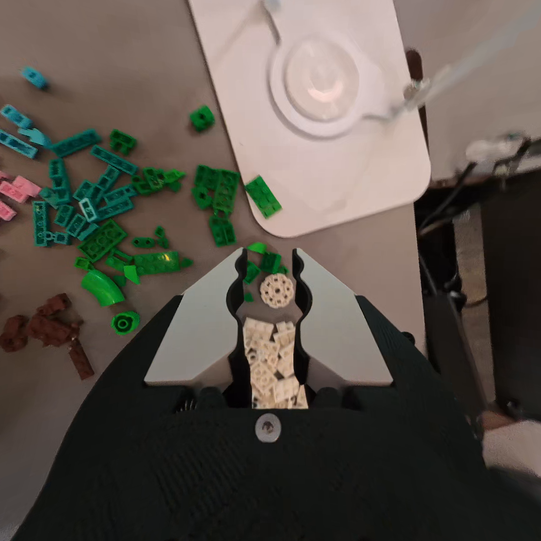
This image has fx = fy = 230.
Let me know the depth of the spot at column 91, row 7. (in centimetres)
Approx. 16.6 cm
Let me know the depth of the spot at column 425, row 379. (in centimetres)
Approx. 6.3 cm
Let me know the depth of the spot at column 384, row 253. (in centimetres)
Approx. 20.7 cm
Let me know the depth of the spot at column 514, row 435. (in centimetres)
Approx. 23.5 cm
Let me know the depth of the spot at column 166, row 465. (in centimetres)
Approx. 4.5 cm
